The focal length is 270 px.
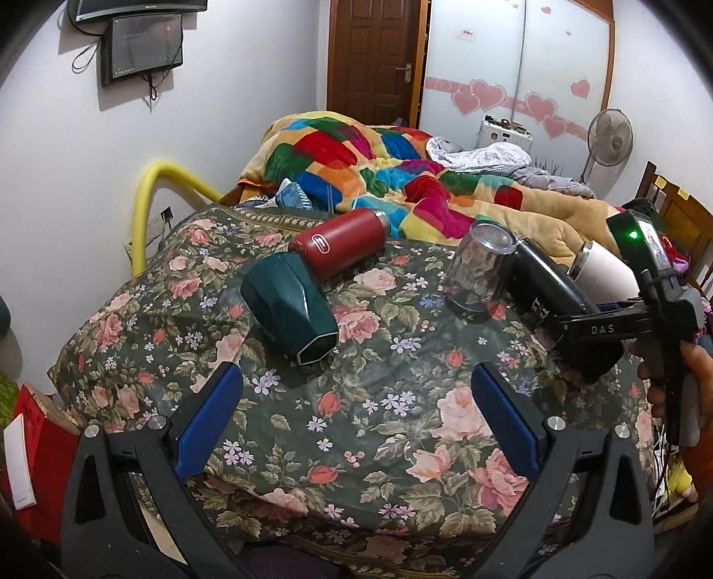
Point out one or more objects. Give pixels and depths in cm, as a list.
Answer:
- red bottle [343, 243]: 29.8 cm
- green cup [290, 307]: 21.6 cm

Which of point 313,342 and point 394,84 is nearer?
point 313,342

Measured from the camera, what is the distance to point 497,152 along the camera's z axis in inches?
32.80

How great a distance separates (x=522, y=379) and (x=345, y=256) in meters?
0.23

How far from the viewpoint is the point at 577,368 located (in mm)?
226

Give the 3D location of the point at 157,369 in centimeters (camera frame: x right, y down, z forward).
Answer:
(-25.0, 10.4, 26.5)

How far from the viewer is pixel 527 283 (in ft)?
0.89

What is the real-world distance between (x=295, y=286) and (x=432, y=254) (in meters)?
0.20

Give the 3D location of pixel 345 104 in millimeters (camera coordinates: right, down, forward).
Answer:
(-122, -1831, 2310)

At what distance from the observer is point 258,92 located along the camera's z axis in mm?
1427

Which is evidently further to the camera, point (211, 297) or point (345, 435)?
point (211, 297)

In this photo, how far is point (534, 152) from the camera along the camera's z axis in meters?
1.60

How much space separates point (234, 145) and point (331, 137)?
1079mm

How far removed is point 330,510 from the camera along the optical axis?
0.501 feet

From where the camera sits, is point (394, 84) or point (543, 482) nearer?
point (543, 482)

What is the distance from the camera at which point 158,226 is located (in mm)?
1024

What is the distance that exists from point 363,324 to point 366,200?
0.40 meters

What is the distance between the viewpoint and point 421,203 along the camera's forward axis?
0.57 metres
